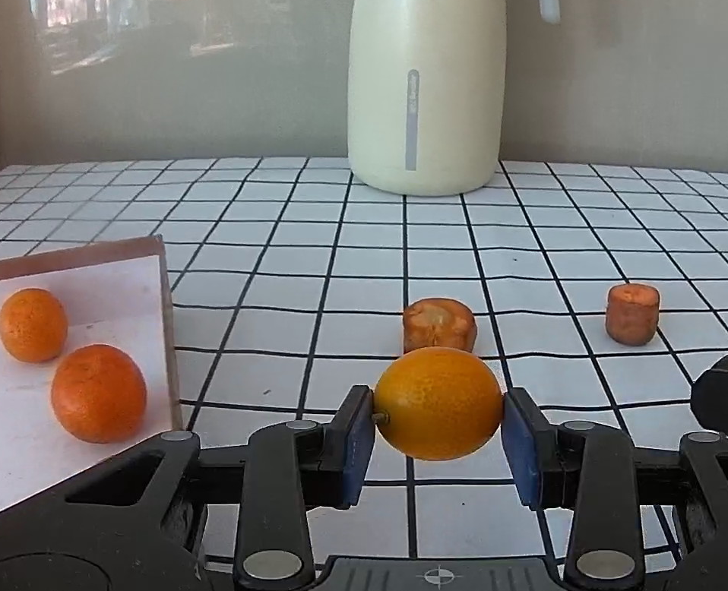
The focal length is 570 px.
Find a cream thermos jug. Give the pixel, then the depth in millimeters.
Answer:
(428,43), 393 millimeters

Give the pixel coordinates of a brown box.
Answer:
[166,317]

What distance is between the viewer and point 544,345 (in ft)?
0.924

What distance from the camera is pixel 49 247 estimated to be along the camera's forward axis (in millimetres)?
387

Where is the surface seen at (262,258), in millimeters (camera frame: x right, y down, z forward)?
(-67, -23, 368)

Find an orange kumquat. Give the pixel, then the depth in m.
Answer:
[438,402], 0.139 m

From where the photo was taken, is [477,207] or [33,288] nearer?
[33,288]

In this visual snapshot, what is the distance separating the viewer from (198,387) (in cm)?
25.7

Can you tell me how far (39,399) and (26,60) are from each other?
0.506 m

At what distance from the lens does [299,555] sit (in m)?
0.067

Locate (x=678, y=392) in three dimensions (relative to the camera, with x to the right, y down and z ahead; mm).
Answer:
(149, 49, 240)

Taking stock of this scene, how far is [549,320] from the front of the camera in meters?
0.300

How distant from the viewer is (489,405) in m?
0.141

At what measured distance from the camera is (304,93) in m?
0.550

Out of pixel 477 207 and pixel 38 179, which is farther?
pixel 38 179

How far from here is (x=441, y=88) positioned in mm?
407

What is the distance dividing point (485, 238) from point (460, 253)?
30 mm

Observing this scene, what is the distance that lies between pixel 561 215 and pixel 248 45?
0.350 metres

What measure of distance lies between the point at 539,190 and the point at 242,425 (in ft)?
1.131

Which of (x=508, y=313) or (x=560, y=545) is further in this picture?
(x=508, y=313)
